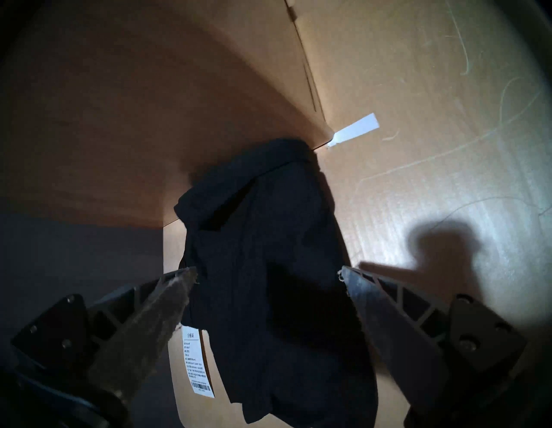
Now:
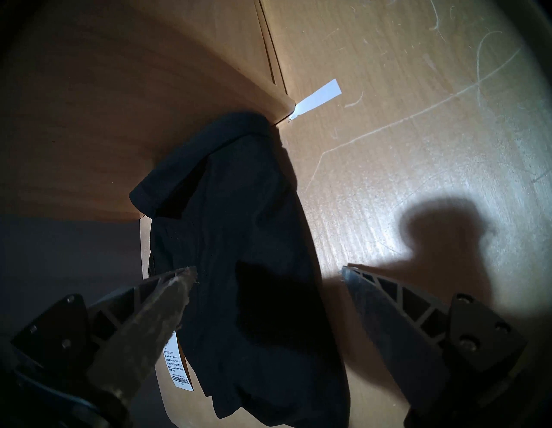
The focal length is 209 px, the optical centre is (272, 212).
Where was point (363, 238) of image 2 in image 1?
[397, 259]
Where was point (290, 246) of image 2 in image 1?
[331, 264]
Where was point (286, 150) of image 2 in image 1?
[323, 174]
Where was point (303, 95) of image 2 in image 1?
[342, 125]
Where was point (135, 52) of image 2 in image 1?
[207, 81]
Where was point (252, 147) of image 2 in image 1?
[298, 172]
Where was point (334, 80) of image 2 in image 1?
[372, 114]
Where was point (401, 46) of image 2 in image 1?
[434, 88]
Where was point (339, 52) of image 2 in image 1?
[376, 88]
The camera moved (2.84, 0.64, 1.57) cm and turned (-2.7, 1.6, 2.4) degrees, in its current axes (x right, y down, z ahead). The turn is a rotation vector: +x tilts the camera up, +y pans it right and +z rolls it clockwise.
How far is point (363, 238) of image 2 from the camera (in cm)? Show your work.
Same point in image 1: (397, 259)
Lens distortion: too large to triangulate
Depth ~ 12.8 cm
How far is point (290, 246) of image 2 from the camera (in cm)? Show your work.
Same point in image 1: (331, 264)
Lens distortion: small
Corrected for the turn = (331, 264) rotated by (2.7, -1.6, -2.4) degrees = (326, 251)
Parallax in x = 326 - 290 = 36 px
Pixels from centre = 326 - 272 = 54 px
Depth = (focal length * move right - pixels from centre * move ahead) / parallax = (209 * 2.84 - 54 * 1.57) / 36 = (593.56 - 84.78) / 36 = 508.78 / 36 = 14.1 cm
